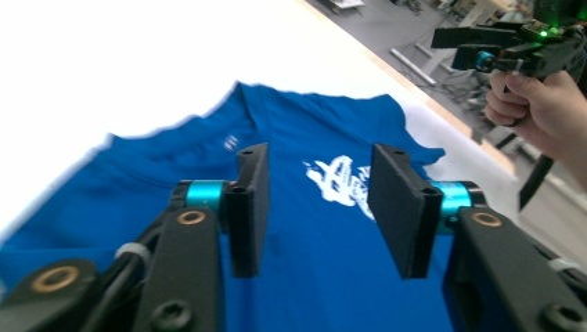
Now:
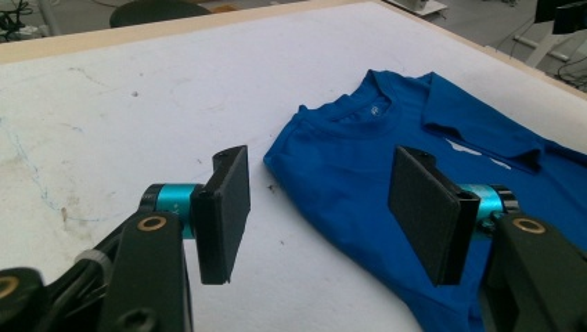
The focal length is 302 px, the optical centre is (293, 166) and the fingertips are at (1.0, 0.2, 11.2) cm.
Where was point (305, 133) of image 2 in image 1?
[104, 183]
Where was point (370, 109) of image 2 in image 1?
[223, 142]
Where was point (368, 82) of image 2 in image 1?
[236, 98]
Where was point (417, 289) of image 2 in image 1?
out of view
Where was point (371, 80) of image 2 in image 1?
[239, 97]
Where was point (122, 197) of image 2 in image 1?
out of view
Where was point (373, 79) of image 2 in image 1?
[241, 95]
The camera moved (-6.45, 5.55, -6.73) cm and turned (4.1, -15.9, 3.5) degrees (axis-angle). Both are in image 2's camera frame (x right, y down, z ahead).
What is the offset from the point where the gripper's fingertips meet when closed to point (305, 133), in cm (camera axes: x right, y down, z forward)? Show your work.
Match in image 1: (104, 183)
Lens distortion: small
With the camera's turn undone = (104, 183) rotated by (-4.1, 15.9, -3.5) degrees = (206, 210)
Parallax in x = 206 − 305 = -99 px
Pixels from centre = 206 − 293 = -87 px
Depth = (focal length × move right − pixels from centre × move ahead) ÷ parallax = (302 × (-6.45) − (-87) × (-6.73)) ÷ (-99) = (-1947.9 − 585.51) ÷ (-99) = -2533.41 ÷ (-99) = 25.6 cm
Right of the camera = (x − centre x) × depth ÷ focal length = (305 − 293) × 25.6 ÷ 302 = 1.0 cm
Down from the camera = (y − centre y) × depth ÷ focal length = (133 − 166) × 25.6 ÷ 302 = -2.8 cm
From the fingertips = (right, down, depth) − fingertips = (1.0, -2.8, 25.6) − (1.0, 0.2, 11.2) = (0.0, -3.0, 14.4) cm
Between the fingers? no
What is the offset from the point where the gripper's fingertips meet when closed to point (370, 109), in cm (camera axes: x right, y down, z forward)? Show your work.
Match in image 1: (223, 142)
Lens distortion: small
With the camera's turn undone = (223, 142) rotated by (-4.1, 15.9, -3.5) degrees = (307, 166)
Parallax in x = 307 − 370 = -63 px
Pixels from centre = 307 − 293 = 14 px
Depth = (focal length × move right − pixels from centre × move ahead) ÷ parallax = (302 × (-6.45) − 14 × (-6.73)) ÷ (-63) = (-1947.9 − (-94.22)) ÷ (-63) = -1853.68 ÷ (-63) = 29.4 cm
Right of the camera = (x − centre x) × depth ÷ focal length = (370 − 293) × 29.4 ÷ 302 = 7.5 cm
Down from the camera = (y − centre y) × depth ÷ focal length = (109 − 166) × 29.4 ÷ 302 = -5.5 cm
From the fingertips = (right, down, depth) − fingertips = (7.5, -5.5, 29.4) − (1.0, 0.2, 11.2) = (6.5, -5.7, 18.2) cm
Between the fingers? no
